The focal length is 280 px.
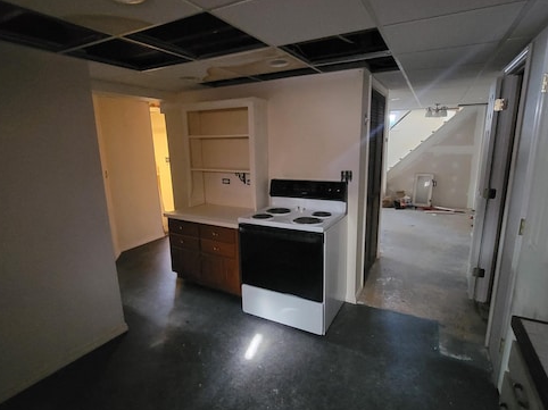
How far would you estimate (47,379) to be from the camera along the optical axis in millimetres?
1967

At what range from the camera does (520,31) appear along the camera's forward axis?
151 cm

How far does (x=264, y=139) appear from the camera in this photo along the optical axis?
2.84 metres

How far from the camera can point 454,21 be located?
1364 millimetres

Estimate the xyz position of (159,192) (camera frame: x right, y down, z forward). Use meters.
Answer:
(-2.02, -0.23, 4.91)

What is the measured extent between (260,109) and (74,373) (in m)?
2.61

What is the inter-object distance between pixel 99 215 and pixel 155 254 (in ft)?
6.83

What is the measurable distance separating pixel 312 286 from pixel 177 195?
2.16 meters

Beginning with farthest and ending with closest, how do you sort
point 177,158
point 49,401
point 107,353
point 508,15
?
point 177,158 > point 107,353 > point 49,401 > point 508,15

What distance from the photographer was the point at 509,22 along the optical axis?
1386mm

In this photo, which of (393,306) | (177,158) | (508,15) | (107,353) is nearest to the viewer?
(508,15)

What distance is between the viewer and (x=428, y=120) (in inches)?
294

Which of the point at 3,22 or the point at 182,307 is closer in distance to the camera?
the point at 3,22

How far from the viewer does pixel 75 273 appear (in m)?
2.09

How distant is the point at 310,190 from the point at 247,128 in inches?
38.5

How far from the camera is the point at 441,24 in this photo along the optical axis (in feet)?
4.60

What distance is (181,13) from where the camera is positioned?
1.31 metres

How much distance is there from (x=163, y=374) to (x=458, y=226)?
5462 mm

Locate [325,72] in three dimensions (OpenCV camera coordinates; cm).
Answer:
(47, -121, 248)

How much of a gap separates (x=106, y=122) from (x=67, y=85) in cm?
209

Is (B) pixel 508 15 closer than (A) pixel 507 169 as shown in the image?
Yes

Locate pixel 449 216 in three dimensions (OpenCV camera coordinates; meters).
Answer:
(3.80, 0.23, 5.98)

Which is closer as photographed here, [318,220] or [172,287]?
[318,220]
